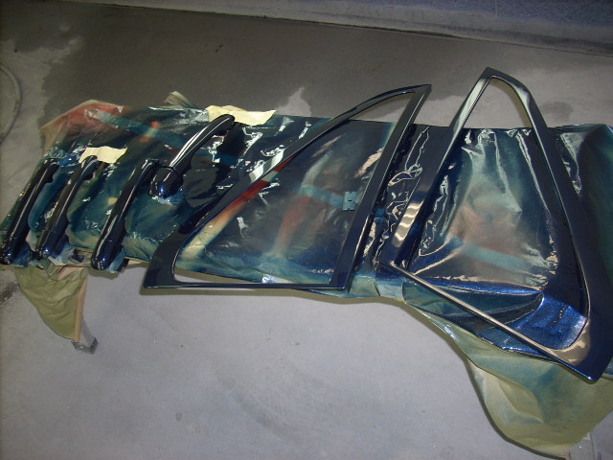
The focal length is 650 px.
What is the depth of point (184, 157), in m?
1.20
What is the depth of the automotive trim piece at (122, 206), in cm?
113.8
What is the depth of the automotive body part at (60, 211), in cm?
115.8
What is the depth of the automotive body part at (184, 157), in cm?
121.9
